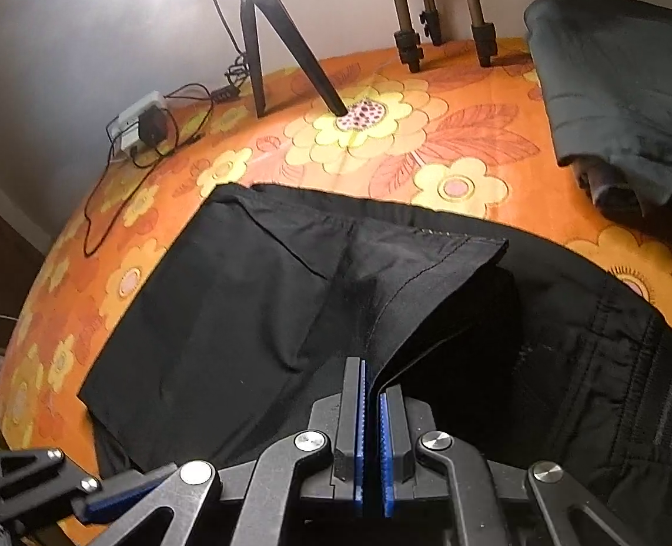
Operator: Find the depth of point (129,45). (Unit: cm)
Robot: 47.9
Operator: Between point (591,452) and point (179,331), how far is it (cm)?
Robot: 26.2
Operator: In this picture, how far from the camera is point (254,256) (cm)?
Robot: 25.4
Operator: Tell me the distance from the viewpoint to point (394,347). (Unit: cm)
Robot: 11.9
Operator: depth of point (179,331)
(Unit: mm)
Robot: 241
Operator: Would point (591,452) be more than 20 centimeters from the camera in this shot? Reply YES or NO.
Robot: NO
